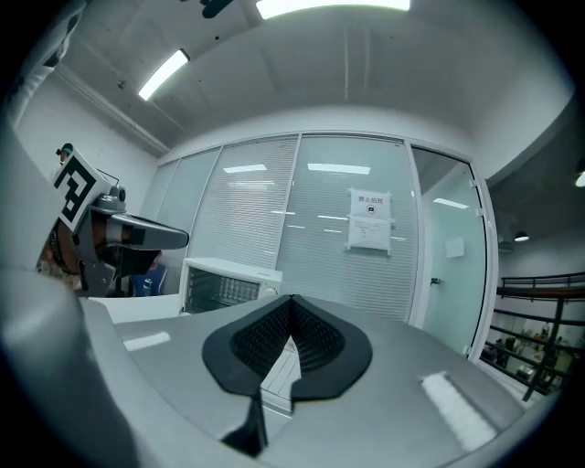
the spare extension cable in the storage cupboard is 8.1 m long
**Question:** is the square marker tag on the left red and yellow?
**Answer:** no, it's black and white

**Question:** How much distance separates the camera from the oven @ (228,283)?
**Answer:** 69cm

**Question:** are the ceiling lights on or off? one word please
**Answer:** on

**Question:** Tell me the distance between the oven @ (228,283) and the surface at (211,159).
**Answer:** 168cm

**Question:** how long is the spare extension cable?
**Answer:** 8.1 m

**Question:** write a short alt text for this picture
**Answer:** a fisheye view over a gripper's black fingers, facing a glass-walled room with papers taped to the glass.

**Question:** how far behind the surface at (226,256), depth-wise, is the surface at (218,163)?
**Answer:** 34cm

